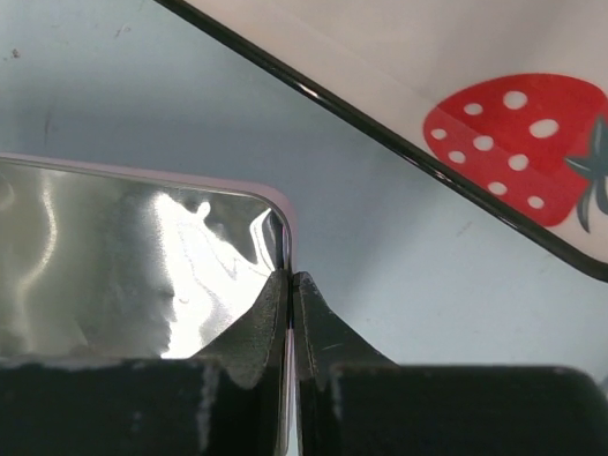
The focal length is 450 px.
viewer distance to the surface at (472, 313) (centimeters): 22
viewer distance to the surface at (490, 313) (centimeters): 22
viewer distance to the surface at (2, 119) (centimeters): 23
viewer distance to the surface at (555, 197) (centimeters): 19
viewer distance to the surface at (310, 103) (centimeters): 20
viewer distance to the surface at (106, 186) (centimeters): 16
